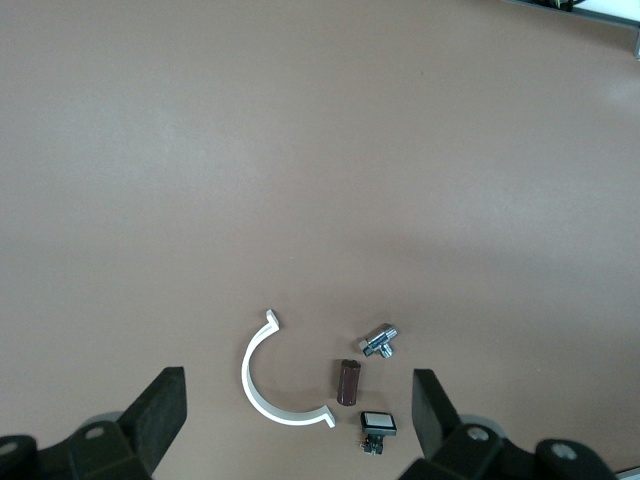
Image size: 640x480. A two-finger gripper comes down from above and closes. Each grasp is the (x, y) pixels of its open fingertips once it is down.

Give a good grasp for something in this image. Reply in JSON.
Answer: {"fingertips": [[331, 379], [362, 382]]}

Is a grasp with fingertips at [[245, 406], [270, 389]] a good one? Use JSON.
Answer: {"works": true}

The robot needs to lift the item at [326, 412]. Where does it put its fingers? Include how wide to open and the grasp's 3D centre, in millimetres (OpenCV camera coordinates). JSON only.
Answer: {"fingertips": [[245, 397], [263, 388]], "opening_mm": 30, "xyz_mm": [-103, 223, 580]}

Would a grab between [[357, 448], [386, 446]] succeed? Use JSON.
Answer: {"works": true}

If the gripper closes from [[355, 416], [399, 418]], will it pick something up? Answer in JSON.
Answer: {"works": true}

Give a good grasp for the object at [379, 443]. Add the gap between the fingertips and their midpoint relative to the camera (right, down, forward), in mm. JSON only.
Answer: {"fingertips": [[364, 454], [385, 407]], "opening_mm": 84, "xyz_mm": [80, 290, 598]}

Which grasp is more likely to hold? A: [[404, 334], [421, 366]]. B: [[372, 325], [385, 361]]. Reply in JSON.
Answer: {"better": "B", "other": "misses"}

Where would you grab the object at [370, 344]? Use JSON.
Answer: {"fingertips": [[372, 326], [389, 359]]}

